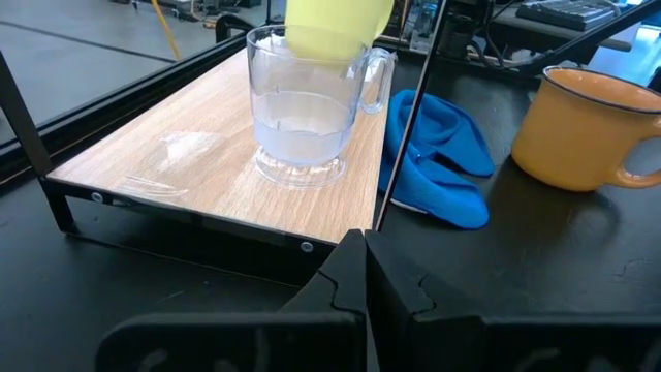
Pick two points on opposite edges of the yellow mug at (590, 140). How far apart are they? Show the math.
True size: about 12.7 cm
Edges: (581, 190), (604, 74)
Size in pixels = sqrt((604 - 581)^2 + (190 - 74)^2) = 118 px
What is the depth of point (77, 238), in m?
0.222
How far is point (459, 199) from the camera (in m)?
0.284
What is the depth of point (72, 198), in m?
0.249
